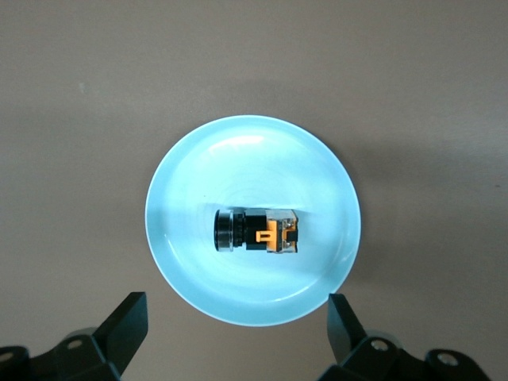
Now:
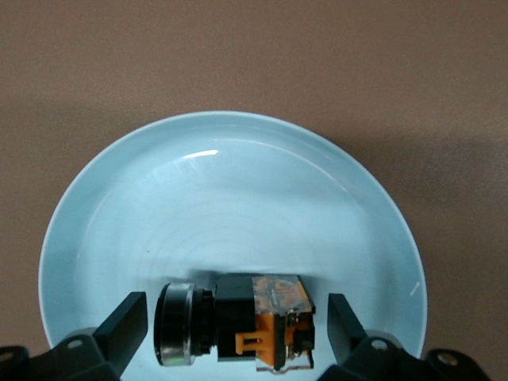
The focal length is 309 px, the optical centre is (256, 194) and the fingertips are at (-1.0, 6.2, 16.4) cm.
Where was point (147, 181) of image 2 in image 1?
[205, 154]
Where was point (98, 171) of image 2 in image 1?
[180, 148]
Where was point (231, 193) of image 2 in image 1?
[255, 161]
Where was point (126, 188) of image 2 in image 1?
[193, 158]
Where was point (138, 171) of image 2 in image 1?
[201, 148]
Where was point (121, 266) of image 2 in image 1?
[188, 204]
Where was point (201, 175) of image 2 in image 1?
[237, 151]
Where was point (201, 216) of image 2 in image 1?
[236, 174]
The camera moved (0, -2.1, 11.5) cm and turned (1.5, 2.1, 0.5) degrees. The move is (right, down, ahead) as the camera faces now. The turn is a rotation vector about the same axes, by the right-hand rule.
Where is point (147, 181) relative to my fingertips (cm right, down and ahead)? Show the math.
In image 1: (205, 154)
Lens distortion: small
Corrected for the turn = (205, 154) rotated by (-1.5, -2.1, -0.5) degrees = (193, 162)
Disparity in x = 193 - 147 = 46 px
Pixels from centre = 193 - 256 = -63 px
Depth = (focal length * move right - pixels from centre * move ahead) / disparity = (309 * 0 - (-63) * 11.5) / 46 = (0 - (-724.5)) / 46 = 724.5 / 46 = 15.8 cm
Right of the camera = (x - centre x) * depth / focal length = (147 - 256) * 15.8 / 309 = -5.6 cm
Down from the camera = (y - centre y) * depth / focal length = (181 - 194) * 15.8 / 309 = -0.7 cm
Offset = (right, down, depth) - fingertips = (-5.6, -0.7, 15.8) - (-1.0, 6.2, 16.4) = (-4.6, -6.9, -0.6) cm
Is that point where the fingertips would close? no
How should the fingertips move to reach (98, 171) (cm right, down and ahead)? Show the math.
In image 1: (180, 148)
Lens distortion: small
Corrected for the turn = (180, 148) rotated by (-1.5, -2.1, -0.5) degrees = (168, 157)
Disparity in x = 168 - 98 = 70 px
Pixels from centre = 168 - 256 = -88 px
Depth = (focal length * move right - pixels from centre * move ahead) / disparity = (309 * 0 - (-88) * 11.5) / 70 = (0 - (-1012)) / 70 = 1012 / 70 = 14.5 cm
Right of the camera = (x - centre x) * depth / focal length = (98 - 256) * 14.5 / 309 = -7.4 cm
Down from the camera = (y - centre y) * depth / focal length = (171 - 194) * 14.5 / 309 = -1.1 cm
Offset = (right, down, depth) - fingertips = (-7.4, -1.1, 14.5) - (-1.0, 6.2, 16.4) = (-6.4, -7.3, -1.9) cm
Is that point where the fingertips would close? no
